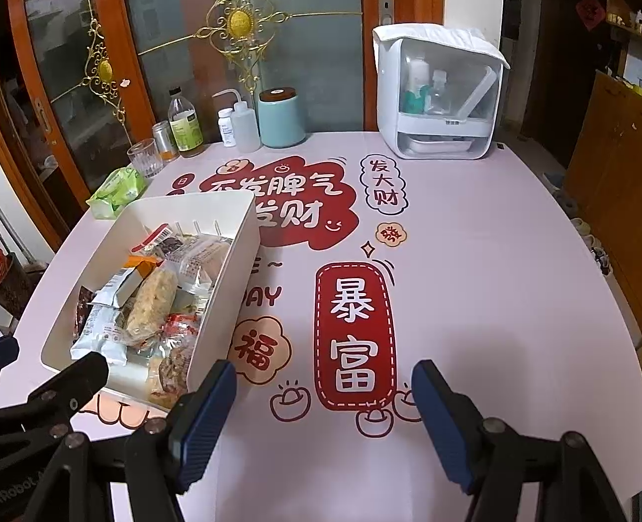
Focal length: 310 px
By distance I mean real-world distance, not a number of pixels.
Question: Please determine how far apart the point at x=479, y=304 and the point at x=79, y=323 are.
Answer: 21.6 inches.

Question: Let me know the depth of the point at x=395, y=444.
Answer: 10.4 inches.

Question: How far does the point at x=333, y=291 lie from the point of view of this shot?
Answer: 16.0 inches.

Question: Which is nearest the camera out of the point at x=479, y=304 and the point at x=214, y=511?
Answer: The point at x=214, y=511.

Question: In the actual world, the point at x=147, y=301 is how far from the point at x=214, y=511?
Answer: 9.8 inches.

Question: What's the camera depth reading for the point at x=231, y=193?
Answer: 17.1 inches.

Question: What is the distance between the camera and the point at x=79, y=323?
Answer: 12.3 inches.

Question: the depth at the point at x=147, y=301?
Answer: 12.5 inches.

